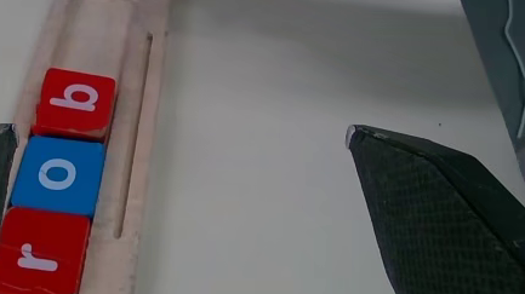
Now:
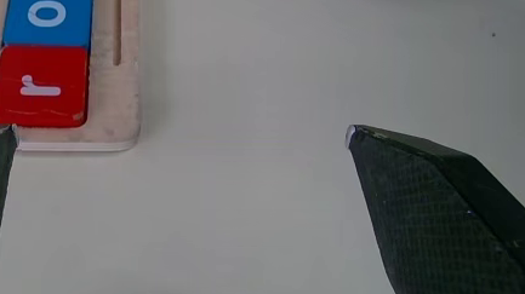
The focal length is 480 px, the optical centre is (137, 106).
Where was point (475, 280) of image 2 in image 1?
on the gripper
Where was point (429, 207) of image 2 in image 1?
on the gripper
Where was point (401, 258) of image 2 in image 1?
on the gripper
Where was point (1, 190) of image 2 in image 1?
on the gripper
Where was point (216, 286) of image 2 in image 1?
out of view
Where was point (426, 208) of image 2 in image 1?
on the gripper
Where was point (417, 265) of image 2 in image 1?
on the gripper
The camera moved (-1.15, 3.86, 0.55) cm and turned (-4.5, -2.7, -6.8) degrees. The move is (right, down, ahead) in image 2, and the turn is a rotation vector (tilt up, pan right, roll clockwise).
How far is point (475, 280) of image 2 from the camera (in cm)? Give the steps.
In image 1: it moves with the camera, so can't triangulate
Depth ≈ 6.4 cm
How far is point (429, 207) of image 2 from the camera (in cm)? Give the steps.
In image 1: it moves with the camera, so can't triangulate
Depth ≈ 7.4 cm
